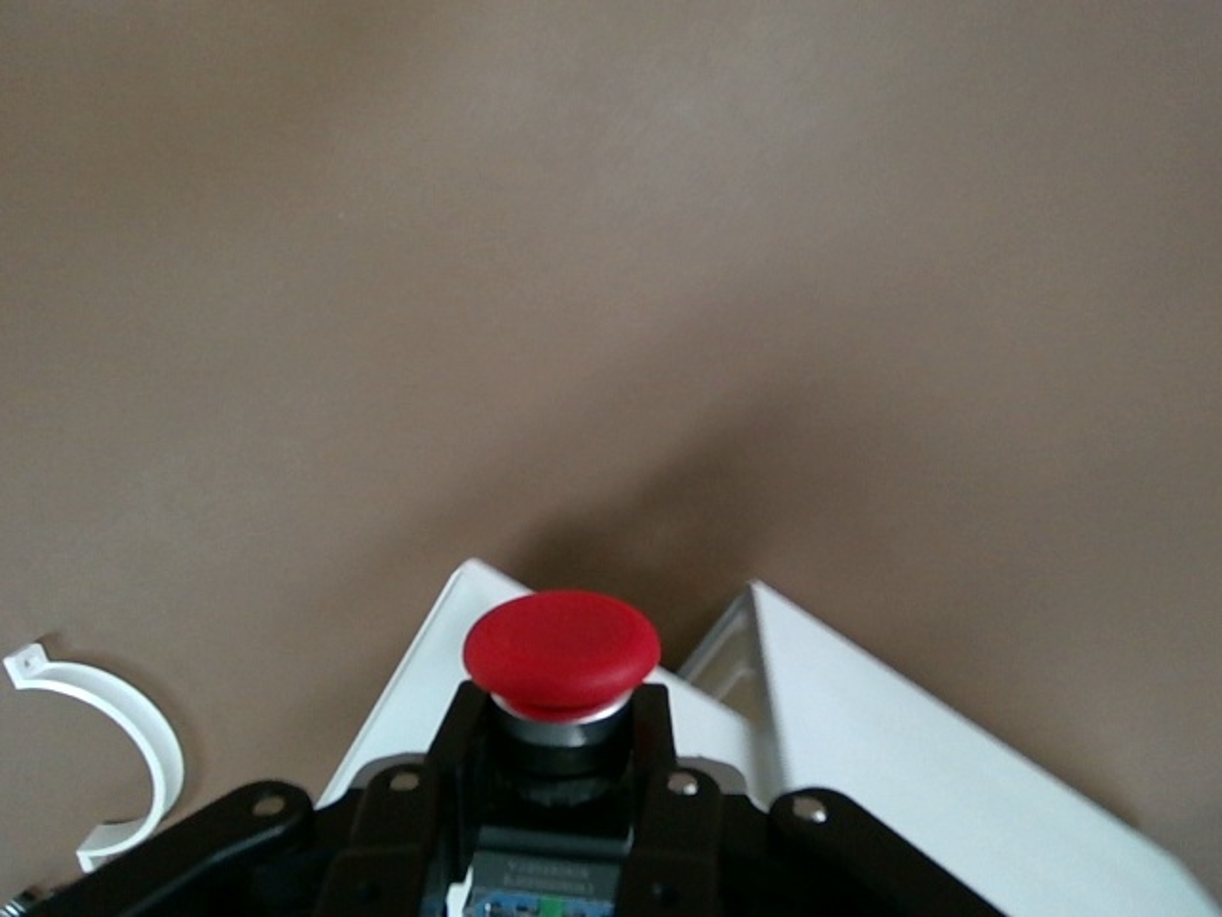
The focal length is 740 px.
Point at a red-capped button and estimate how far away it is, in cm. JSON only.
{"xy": [562, 654], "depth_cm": 14.0}
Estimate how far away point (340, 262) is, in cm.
45.0
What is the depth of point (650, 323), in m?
0.443
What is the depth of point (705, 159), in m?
0.413
